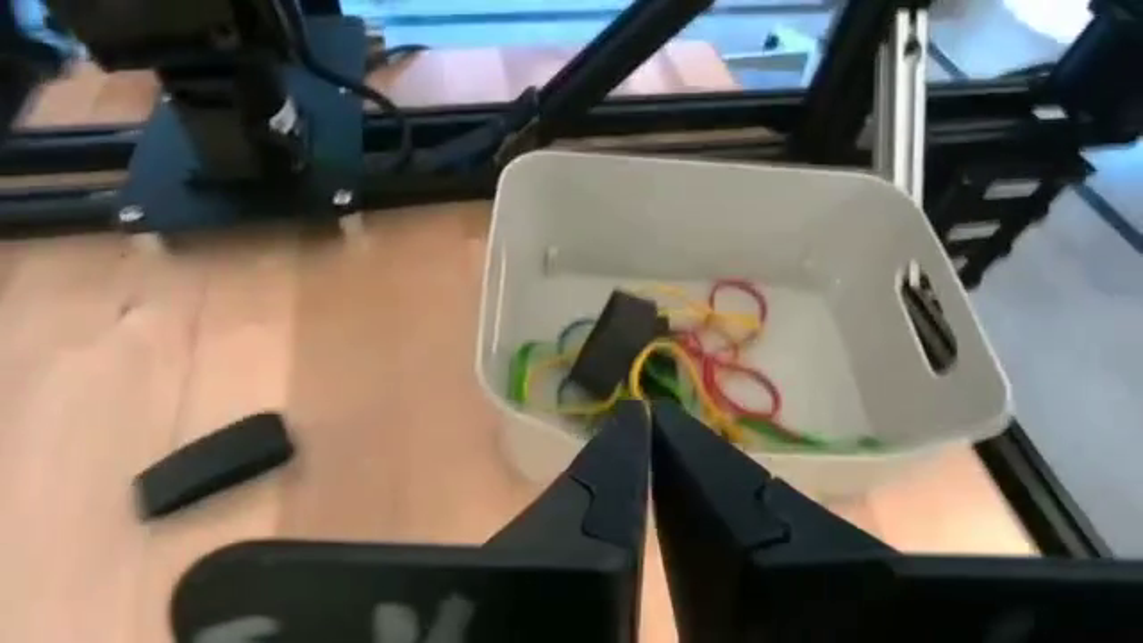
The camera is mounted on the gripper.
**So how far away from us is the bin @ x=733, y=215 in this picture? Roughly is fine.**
Roughly 0.30 m.

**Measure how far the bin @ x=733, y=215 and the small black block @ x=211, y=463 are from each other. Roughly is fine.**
The distance is about 0.27 m.

